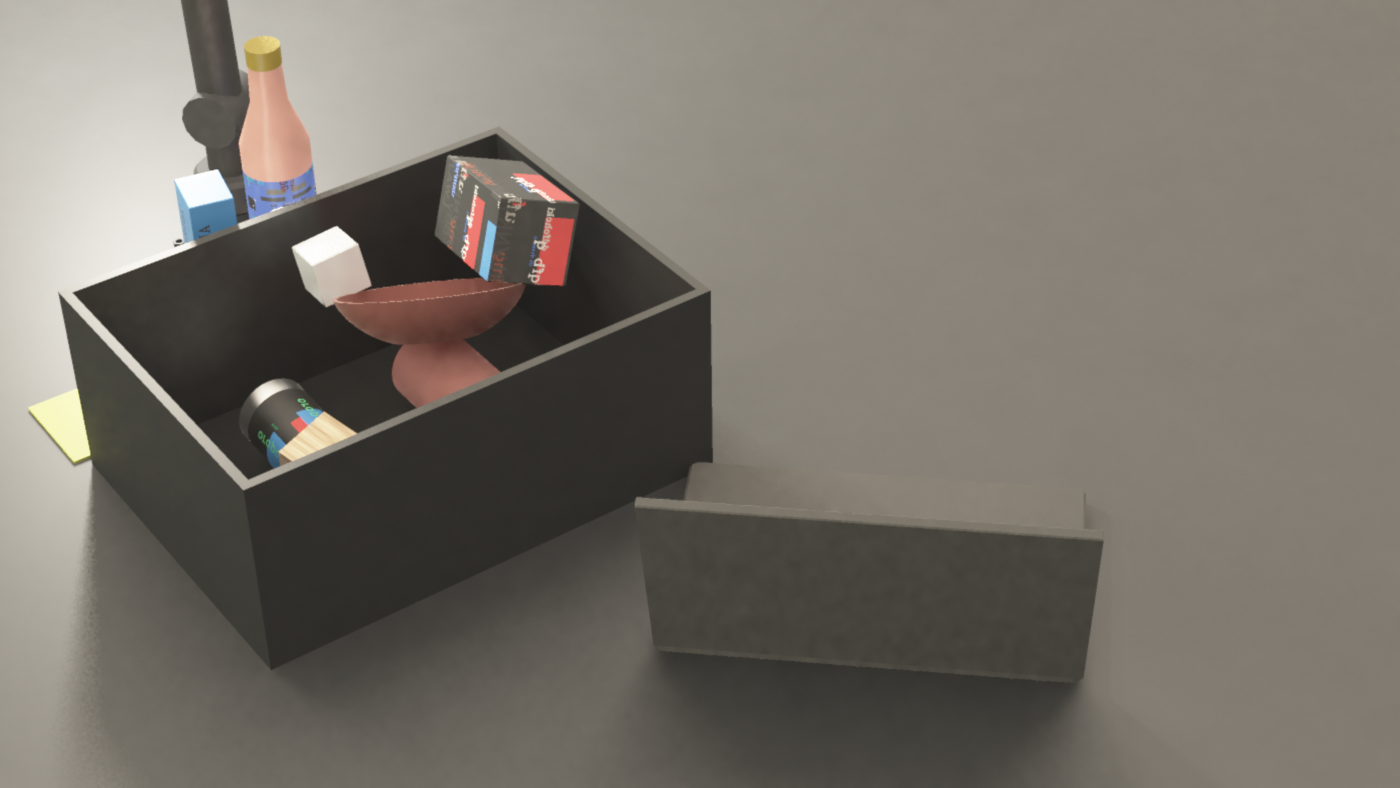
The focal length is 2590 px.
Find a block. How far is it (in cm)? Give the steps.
Position in the image: (331, 266)
Edge pixels: (317, 235), (344, 294)
Size in the image = √((344 - 317)² + (294 - 235)²) = 65 px
Actual size ≈ 5.2 cm
Distance = focal length × actual size / size in the image = 2590 × 5.2 / 65 = 207.2 cm
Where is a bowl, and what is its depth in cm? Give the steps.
Position in the image: (430, 312)
Edge pixels: (348, 320), (515, 303)
Size in the image = √((515 - 348)² + (320 - 303)²) = 168 px
Actual size ≈ 12.9 cm
Distance = focal length × actual size / size in the image = 2590 × 12.9 / 168 = 198.9 cm
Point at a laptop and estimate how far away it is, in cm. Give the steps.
Position in the image: (872, 571)
Edge pixels: (641, 552), (1096, 587)
Size in the image = √((1096 - 641)² + (587 - 552)²) = 456 px
Actual size ≈ 31.1 cm
Distance = focal length × actual size / size in the image = 2590 × 31.1 / 456 = 176.6 cm
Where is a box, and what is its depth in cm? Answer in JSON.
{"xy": [506, 221], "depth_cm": 198.6}
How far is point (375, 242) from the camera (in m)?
2.142
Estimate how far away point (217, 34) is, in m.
2.279
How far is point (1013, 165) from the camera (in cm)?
243.0
